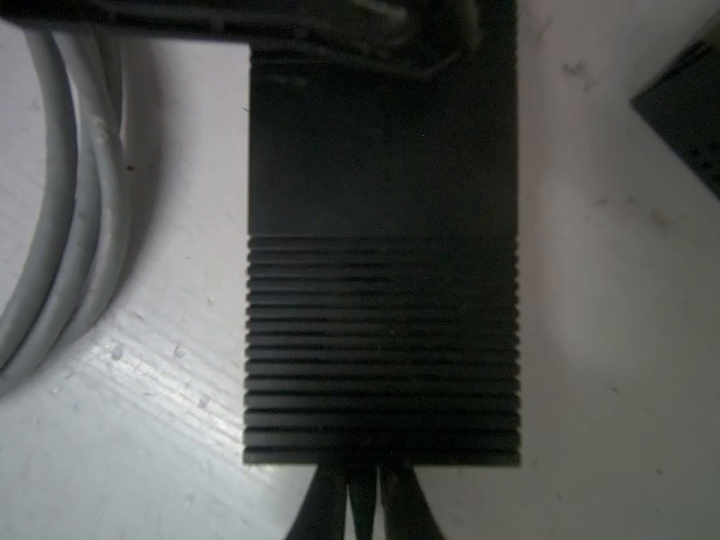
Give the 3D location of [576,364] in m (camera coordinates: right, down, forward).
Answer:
(0.070, 0.028, 0.097)

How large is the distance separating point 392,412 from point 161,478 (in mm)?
83

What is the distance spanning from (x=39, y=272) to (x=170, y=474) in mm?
68

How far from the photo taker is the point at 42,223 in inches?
3.28

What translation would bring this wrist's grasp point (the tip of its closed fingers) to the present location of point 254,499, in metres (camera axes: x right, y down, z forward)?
(-0.035, 0.020, 0.004)

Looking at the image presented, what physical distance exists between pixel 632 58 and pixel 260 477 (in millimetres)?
176

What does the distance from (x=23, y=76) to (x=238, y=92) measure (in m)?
0.071

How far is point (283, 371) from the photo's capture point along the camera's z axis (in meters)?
0.073

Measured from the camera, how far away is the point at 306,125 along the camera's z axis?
0.076 meters

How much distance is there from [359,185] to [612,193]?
8.5 cm

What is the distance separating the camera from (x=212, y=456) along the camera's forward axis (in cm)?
10.0

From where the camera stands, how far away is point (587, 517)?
97 millimetres

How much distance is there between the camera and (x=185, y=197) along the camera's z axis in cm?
9.9

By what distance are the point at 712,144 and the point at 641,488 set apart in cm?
10.2

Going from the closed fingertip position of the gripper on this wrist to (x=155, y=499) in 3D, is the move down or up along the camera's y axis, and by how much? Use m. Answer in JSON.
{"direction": "down", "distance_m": 0.020}

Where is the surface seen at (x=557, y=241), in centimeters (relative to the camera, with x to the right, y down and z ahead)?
(6.4, -0.9, 9.7)

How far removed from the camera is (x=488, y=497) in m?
0.098

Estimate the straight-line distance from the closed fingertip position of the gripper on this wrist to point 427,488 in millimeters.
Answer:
27

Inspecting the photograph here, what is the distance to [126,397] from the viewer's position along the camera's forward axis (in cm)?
10.0

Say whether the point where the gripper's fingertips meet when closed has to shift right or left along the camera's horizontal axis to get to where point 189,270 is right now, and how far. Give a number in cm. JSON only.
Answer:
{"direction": "left", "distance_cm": 5.6}

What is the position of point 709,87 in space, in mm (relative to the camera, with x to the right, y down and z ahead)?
(92, -45, 77)

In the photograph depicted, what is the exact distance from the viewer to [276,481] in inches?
3.91
